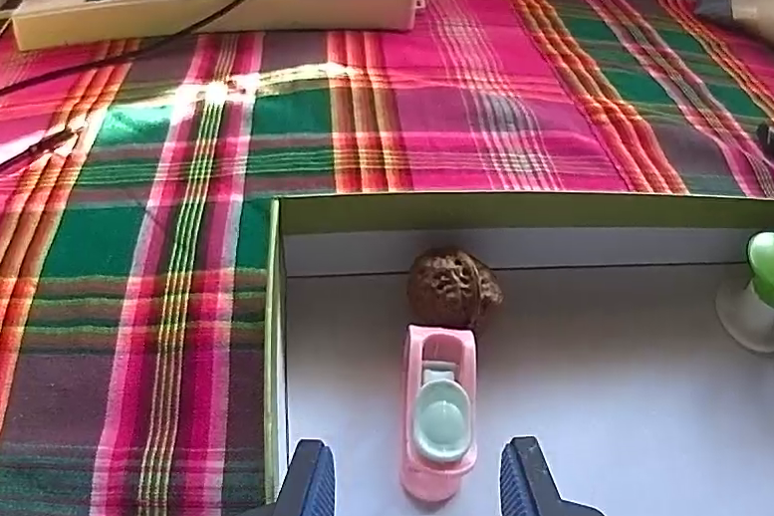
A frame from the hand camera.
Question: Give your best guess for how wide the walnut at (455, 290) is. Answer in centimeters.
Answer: approximately 2.8 cm

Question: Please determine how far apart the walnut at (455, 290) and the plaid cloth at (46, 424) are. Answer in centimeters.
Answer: approximately 13.0 cm

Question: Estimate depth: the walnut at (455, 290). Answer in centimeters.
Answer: approximately 17.5 cm

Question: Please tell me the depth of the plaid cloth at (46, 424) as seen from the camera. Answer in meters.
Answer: approximately 0.159 m

